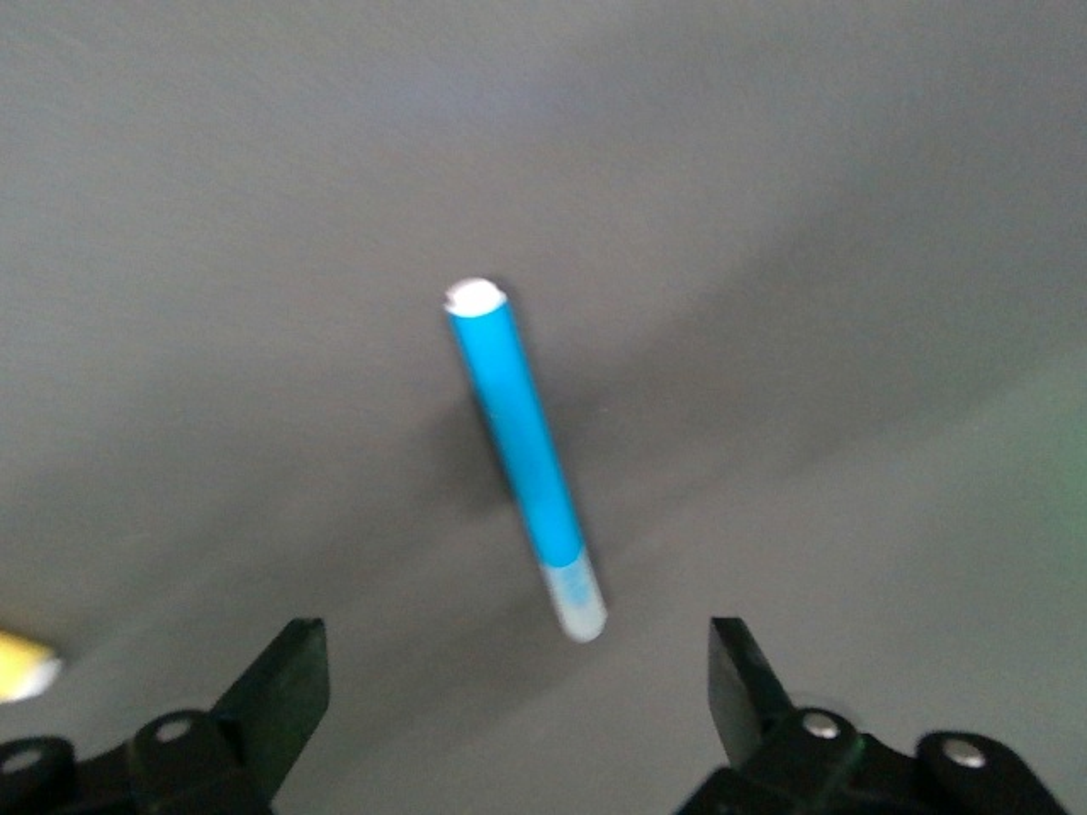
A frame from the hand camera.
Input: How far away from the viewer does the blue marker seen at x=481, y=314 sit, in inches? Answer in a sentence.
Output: The estimated depth of the blue marker seen at x=481, y=314 from the camera is 7.1 inches.
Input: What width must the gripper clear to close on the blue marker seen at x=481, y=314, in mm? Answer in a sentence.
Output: The physical width of the blue marker seen at x=481, y=314 comes out to 17 millimetres.
